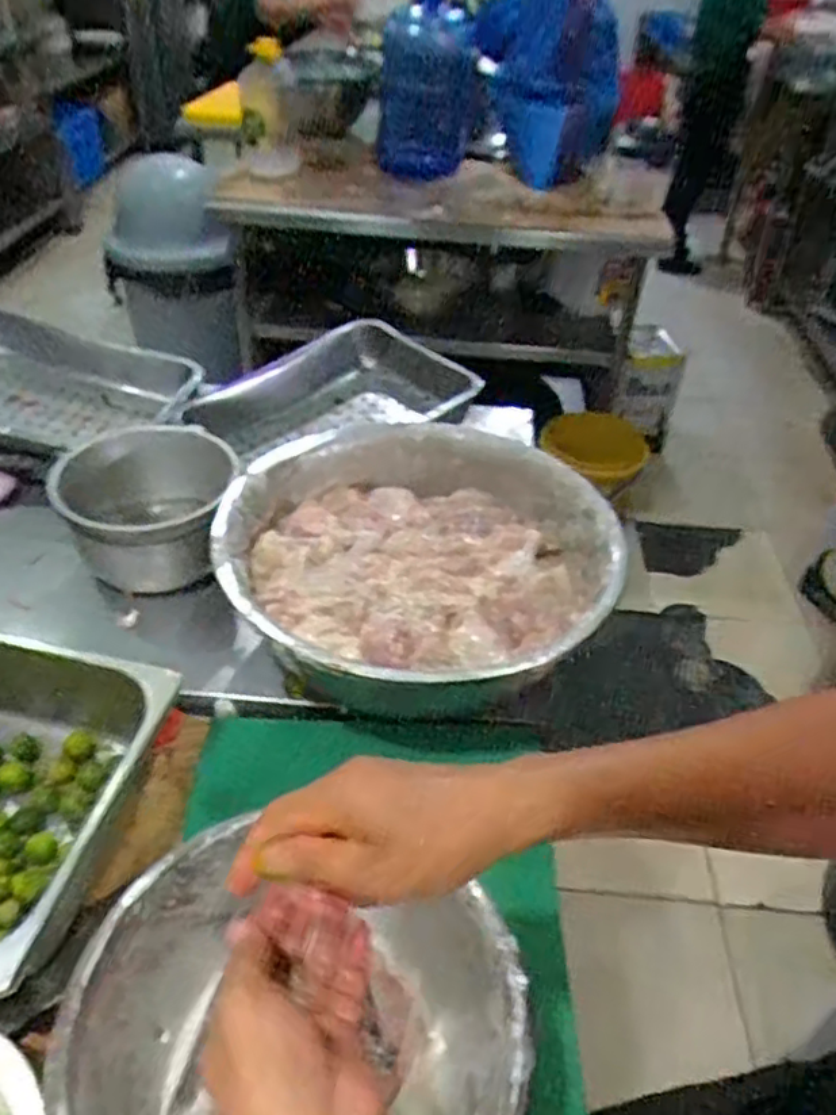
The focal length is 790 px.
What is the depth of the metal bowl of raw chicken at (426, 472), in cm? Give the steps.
Endpoints: (211, 566), (626, 566)
Physical span ≈ 42.5 cm
Span in pixels = 626 - 211 = 415 px
Depth = focal length × physical span / span in pixels = 790 × 42.5 / 415 = 80.9 cm
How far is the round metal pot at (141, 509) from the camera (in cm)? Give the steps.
Endpoints: (46, 479), (233, 477)
Physical span ≈ 20.8 cm
Span in pixels = √((233 - 46)² + (479 - 477)²) = 187 px
Depth = focal length × physical span / span in pixels = 790 × 20.8 / 187 = 87.9 cm
